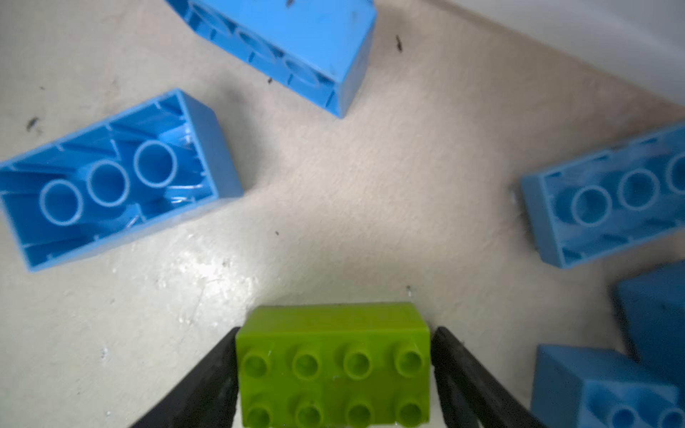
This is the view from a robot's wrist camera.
**distance the spot at (445, 259) and the lime green lego near (334, 367)
(A) 4.5 in
(B) 2.2 in
(C) 9.3 in
(D) 1.1 in**
B

**Depth estimate for the spot at (158, 192), please.
(A) 3.3 in
(B) 20.9 in
(C) 11.3 in
(D) 6.1 in**
A

**What's the depth to the lime green lego near (334, 367)?
(A) 3.1 in
(B) 4.5 in
(C) 2.1 in**
A

**What's the range from the camera to the spot at (166, 73)?
(A) 5.9 in
(B) 3.6 in**
B

**For this image, determine the depth of the spot at (178, 158).
(A) 16.0 in
(B) 9.0 in
(C) 2.9 in
(D) 5.1 in**
C

**Estimate the distance between the camera and the spot at (445, 259).
(A) 3.7 in
(B) 1.8 in**
A

